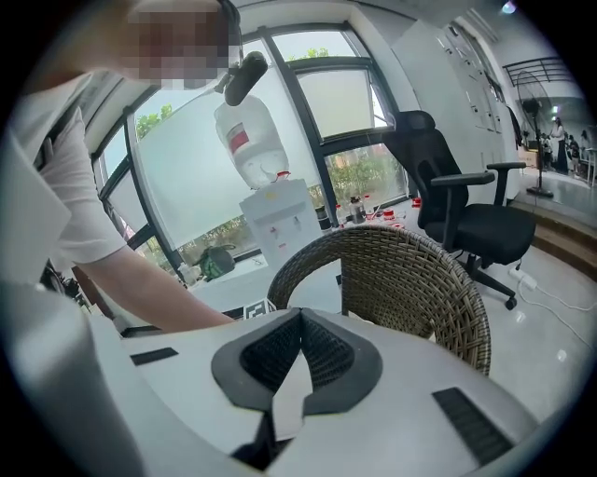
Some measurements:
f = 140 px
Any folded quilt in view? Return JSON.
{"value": false}
